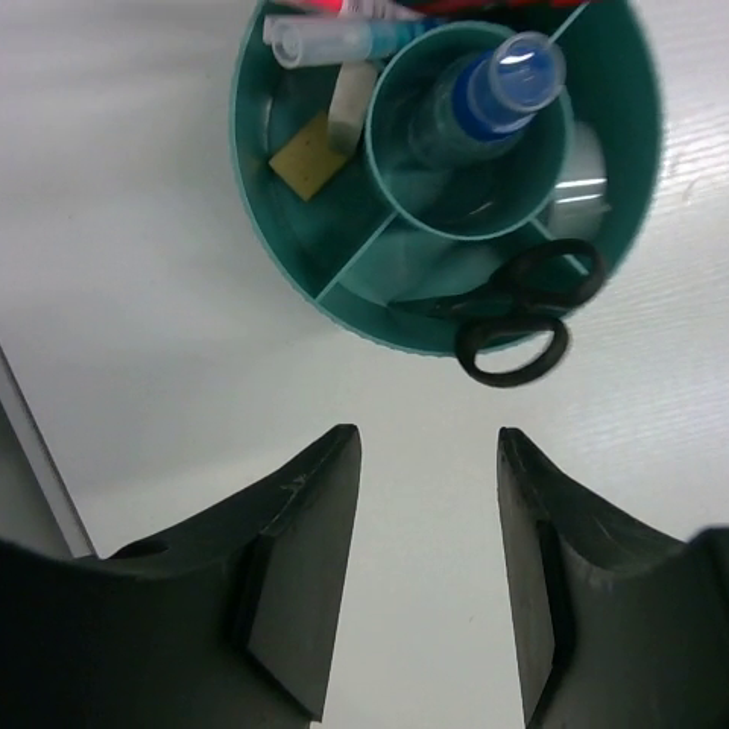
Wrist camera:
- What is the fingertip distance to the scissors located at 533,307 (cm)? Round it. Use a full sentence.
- The straight-line distance between the gripper tips and the scissors located at 533,307 is 7 centimeters.
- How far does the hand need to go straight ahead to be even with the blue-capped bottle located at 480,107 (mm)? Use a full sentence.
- Ignoring sideways offset, the blue-capped bottle located at 480,107 is ahead of the fingertips along the approach axis by 71 millimeters.
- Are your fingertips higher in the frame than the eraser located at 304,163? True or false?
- False.
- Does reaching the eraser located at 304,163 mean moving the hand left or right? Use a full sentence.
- The side of the gripper that the eraser located at 304,163 is on is the left.
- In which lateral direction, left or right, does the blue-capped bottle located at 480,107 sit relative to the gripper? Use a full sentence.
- With respect to the fingers, the blue-capped bottle located at 480,107 is located on the right.
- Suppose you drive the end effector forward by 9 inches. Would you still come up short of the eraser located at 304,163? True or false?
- false
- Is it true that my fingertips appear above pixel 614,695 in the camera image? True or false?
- True.
